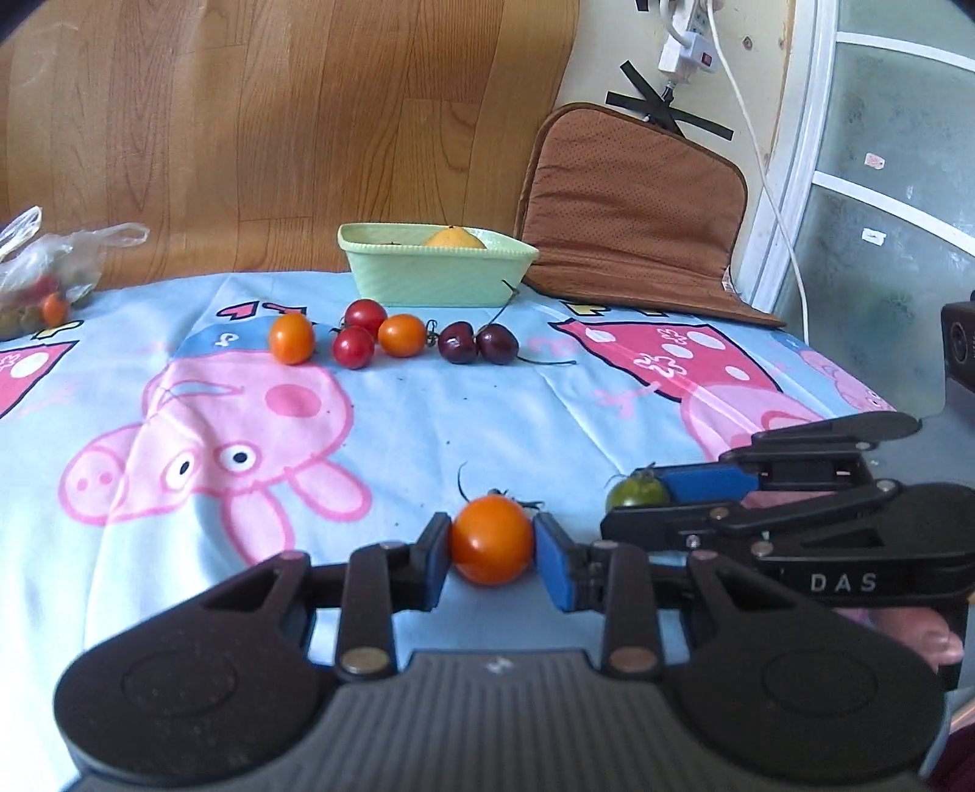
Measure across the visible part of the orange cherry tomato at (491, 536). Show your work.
Physical size: about 3.1 cm
Opposite edges: (488, 494), (495, 586)
Size in the image = sqrt((495 - 488)^2 + (586 - 494)^2) = 92 px
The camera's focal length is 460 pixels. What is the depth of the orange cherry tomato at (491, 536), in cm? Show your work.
Distance = focal length * physical size / size in the image = 460 * 3.1 / 92 = 15.5 cm
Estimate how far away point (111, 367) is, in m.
0.218
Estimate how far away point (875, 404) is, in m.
0.375
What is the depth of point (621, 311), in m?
0.440
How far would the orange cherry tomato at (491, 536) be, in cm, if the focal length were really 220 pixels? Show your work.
Distance = focal length * physical size / size in the image = 220 * 3.1 / 92 = 7.4 cm
